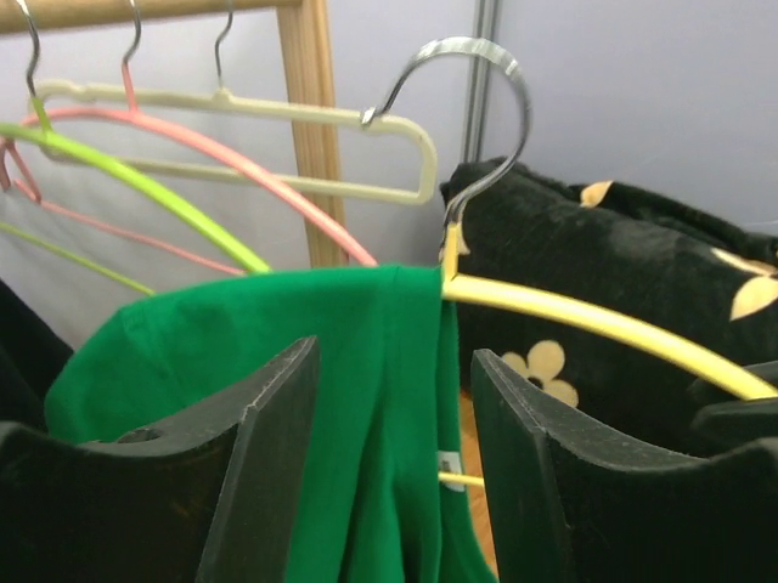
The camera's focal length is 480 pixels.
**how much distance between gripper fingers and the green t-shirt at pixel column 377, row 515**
11.0 cm in a straight line.

